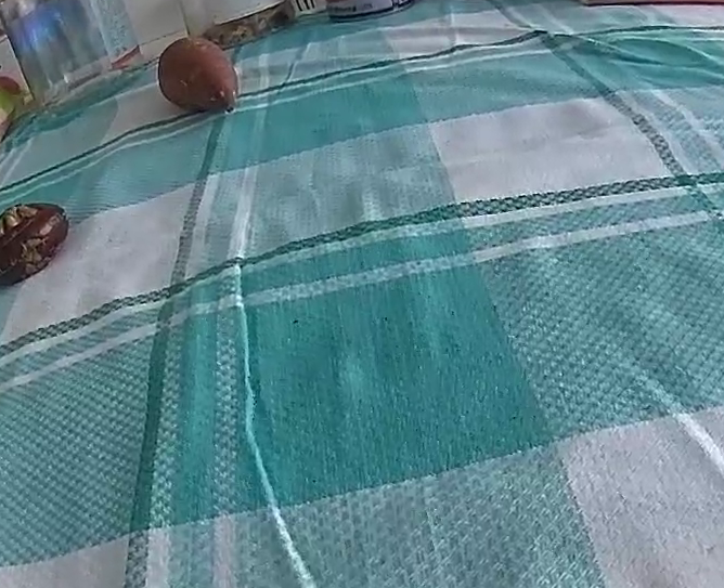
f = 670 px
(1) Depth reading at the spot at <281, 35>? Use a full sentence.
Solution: The spot at <281, 35> appears at a camera distance of 45.0 cm.
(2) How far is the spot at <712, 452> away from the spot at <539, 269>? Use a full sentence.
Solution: Going straight from the spot at <712, 452> to the spot at <539, 269> covers 7.5 cm.
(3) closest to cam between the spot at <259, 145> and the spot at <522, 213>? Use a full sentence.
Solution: Comparing how far the spot at <259, 145> and the spot at <522, 213> are from the camera, the nearer is the spot at <522, 213>.
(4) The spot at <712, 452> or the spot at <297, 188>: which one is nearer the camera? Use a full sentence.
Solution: Of the spot at <712, 452> and the spot at <297, 188>, the shallower in depth is the spot at <712, 452>.
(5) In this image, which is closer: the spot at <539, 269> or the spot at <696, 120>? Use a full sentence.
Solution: The nearer to the camera, of the spot at <539, 269> and the spot at <696, 120>, is the spot at <539, 269>.
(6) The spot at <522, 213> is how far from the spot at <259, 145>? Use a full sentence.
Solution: Going straight from the spot at <259, 145> to the spot at <522, 213> covers 13.8 cm.
